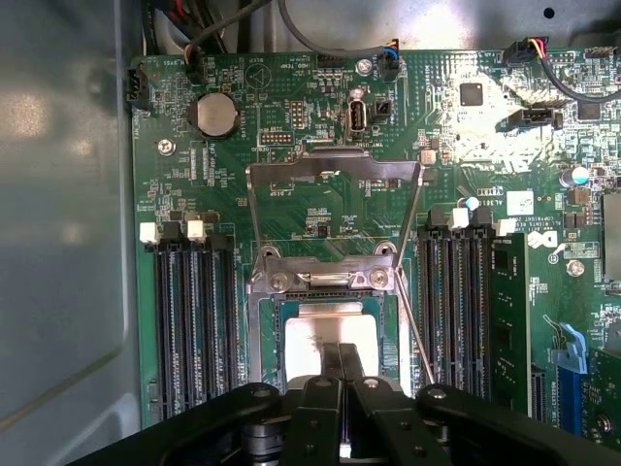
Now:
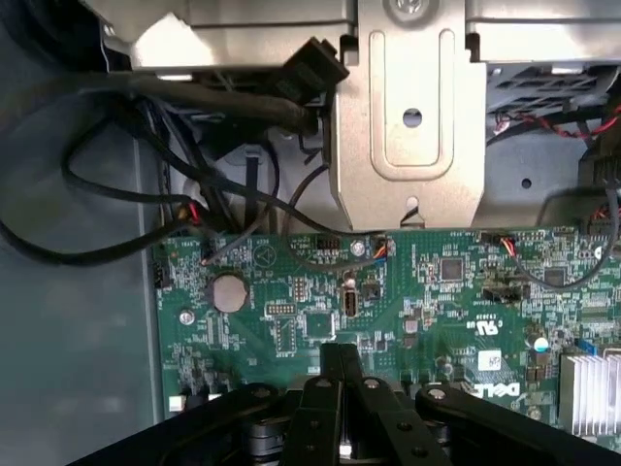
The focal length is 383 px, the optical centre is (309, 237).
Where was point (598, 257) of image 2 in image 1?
out of view
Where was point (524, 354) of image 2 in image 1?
[560, 197]
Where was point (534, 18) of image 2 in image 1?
out of view
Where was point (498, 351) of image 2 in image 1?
[529, 192]
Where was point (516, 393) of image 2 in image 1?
[553, 244]
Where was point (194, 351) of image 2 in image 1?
[174, 189]
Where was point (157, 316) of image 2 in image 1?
[132, 146]
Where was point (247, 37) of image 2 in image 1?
out of view
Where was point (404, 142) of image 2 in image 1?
out of view
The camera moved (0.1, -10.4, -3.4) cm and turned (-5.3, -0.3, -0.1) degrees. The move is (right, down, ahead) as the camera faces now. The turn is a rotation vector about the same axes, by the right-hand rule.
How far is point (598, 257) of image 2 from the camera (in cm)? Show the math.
Match in image 1: out of view, so can't triangulate
Depth by eye ~ 21.3 cm
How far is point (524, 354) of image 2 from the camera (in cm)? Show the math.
Match in image 1: (560, 197)
Lens distortion: small
With the camera's turn undone = (560, 197) rotated by (5.3, 0.3, 0.1) degrees = (567, 161)
Shift in y = 161 - 354 = -193 px
Pixels from centre = 161 - 237 = -76 px
Depth = (focal length * move down - pixels from centre * move ahead) / shift = (383 * (-10.4) - (-76) * (-3.4)) / (-193) = (-3983.2 - 258.4) / (-193) = -4241.6 / (-193) = 22.0 cm
